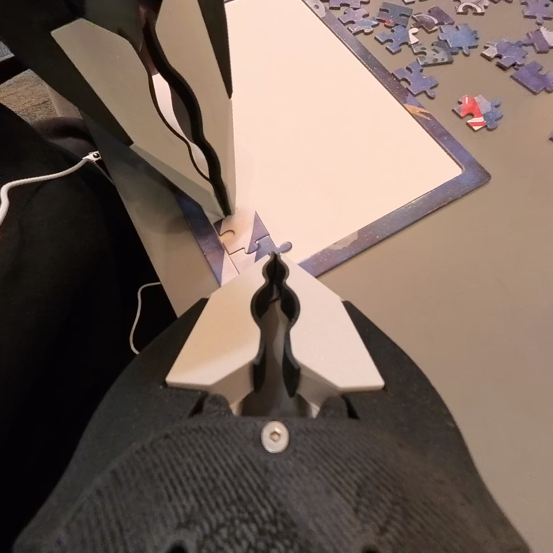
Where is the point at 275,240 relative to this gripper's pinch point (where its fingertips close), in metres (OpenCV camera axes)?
(-0.001, -0.011, 0.010)

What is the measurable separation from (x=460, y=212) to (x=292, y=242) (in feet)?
0.41

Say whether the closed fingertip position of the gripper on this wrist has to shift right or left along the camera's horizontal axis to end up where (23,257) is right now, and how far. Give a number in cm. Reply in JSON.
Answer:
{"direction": "left", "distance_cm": 13.3}

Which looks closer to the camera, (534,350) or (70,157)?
(534,350)

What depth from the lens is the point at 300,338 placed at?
78 mm

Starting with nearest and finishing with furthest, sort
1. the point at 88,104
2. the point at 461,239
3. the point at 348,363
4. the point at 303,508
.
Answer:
the point at 303,508 → the point at 348,363 → the point at 88,104 → the point at 461,239

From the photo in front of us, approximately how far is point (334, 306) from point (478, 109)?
9.26 inches

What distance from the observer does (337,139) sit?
0.19 metres

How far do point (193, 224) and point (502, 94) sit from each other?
284mm

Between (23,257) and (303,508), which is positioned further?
(23,257)

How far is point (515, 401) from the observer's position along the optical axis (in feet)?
0.44

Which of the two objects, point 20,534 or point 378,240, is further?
point 378,240

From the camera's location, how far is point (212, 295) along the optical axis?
97 millimetres

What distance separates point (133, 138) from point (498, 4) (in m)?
0.38

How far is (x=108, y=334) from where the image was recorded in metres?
0.15

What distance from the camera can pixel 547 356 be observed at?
140 millimetres

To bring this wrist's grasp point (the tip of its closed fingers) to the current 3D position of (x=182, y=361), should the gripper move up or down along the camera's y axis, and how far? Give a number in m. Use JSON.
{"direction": "down", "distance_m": 0.040}

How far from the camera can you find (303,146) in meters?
0.18

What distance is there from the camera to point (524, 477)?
4.84 inches

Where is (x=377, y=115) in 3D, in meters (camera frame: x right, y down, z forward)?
(0.084, -0.135, 0.194)

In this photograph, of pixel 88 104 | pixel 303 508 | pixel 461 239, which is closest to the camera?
pixel 303 508

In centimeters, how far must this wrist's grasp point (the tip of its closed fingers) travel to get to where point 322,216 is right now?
4.6

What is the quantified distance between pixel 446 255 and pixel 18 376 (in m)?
0.25

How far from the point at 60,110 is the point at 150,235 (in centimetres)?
21.6

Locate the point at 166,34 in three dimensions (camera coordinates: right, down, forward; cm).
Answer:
(-4.9, -10.7, 10.3)

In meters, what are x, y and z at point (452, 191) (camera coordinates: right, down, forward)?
(0.131, -0.063, 0.173)

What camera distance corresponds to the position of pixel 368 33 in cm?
22.2
